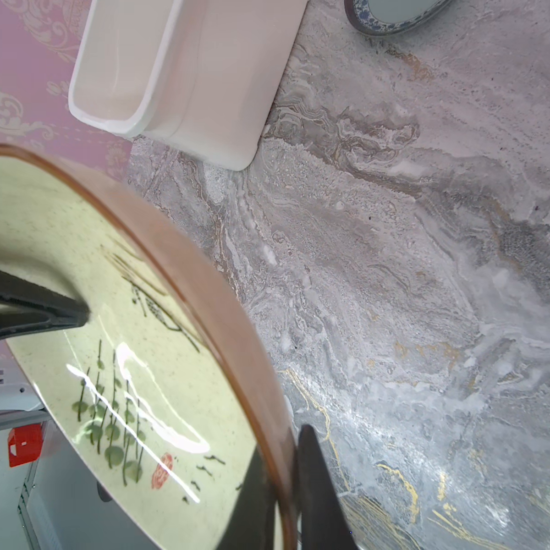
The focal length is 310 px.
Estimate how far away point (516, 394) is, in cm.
25.8
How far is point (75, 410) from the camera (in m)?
0.176
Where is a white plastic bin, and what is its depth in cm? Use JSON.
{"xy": [178, 69], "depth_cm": 32.1}
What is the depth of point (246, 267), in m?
0.446
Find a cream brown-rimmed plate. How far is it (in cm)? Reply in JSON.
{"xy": [157, 386], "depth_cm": 15.3}
